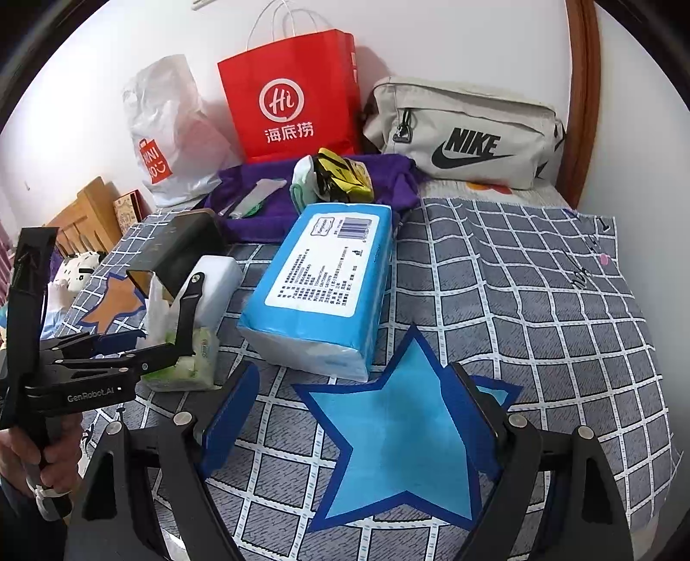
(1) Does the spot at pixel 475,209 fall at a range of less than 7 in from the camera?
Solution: no
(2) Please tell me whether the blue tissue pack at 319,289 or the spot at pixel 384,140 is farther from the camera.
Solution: the spot at pixel 384,140
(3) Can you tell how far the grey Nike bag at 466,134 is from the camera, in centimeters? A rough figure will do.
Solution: roughly 34 cm
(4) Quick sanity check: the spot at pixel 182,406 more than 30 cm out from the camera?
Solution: no
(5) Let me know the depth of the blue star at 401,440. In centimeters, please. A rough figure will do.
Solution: roughly 16 cm
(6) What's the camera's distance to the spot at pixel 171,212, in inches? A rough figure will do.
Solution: roughly 18 in
